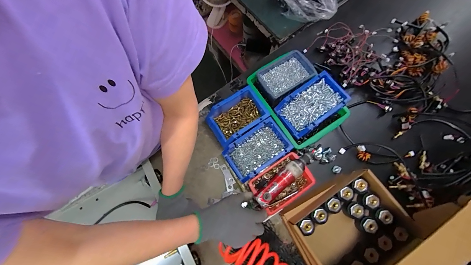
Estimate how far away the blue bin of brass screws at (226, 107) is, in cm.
56.2
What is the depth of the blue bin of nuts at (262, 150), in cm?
53.5
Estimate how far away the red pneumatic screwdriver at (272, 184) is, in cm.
47.7
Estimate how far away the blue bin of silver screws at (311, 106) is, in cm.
50.4
